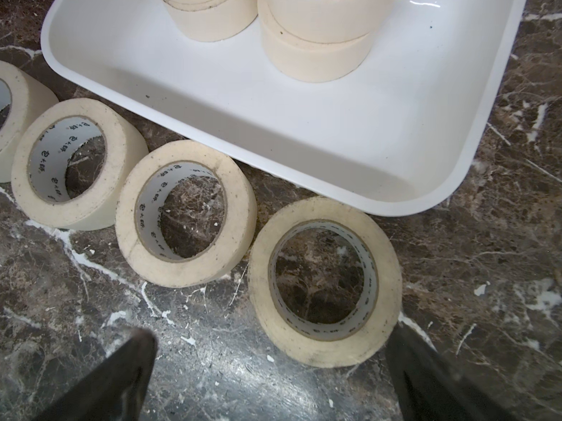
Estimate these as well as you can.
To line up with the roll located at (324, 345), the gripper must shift right.
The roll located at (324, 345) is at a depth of 16.9 cm.
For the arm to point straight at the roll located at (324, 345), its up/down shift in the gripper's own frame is 7.1 cm down.
